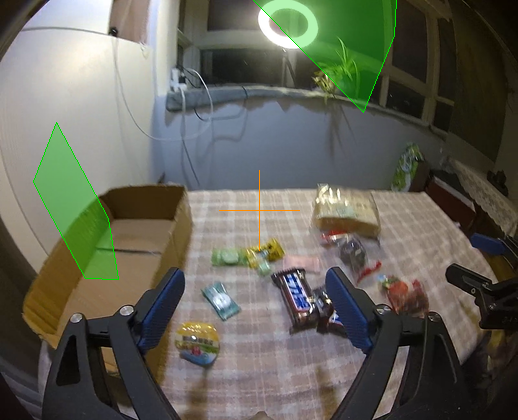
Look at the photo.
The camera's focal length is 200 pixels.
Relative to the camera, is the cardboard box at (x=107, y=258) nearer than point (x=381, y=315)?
No.

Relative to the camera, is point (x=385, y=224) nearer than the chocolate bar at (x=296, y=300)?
No.

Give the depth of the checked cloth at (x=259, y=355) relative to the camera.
Roughly 6.0 in.

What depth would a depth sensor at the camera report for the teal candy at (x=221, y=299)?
Roughly 7.9 in.

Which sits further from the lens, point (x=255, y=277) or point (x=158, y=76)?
Point (x=158, y=76).

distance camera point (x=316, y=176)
Roughly 33.4 in.

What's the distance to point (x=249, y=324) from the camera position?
Roughly 7.1 in.

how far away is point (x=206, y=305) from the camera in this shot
Roughly 7.7 in.

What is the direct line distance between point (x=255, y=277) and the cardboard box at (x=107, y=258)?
Roughly 8.5 in.

